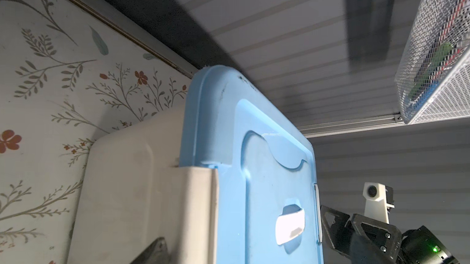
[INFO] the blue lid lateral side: left
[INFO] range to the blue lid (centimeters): 15.4
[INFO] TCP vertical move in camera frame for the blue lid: up
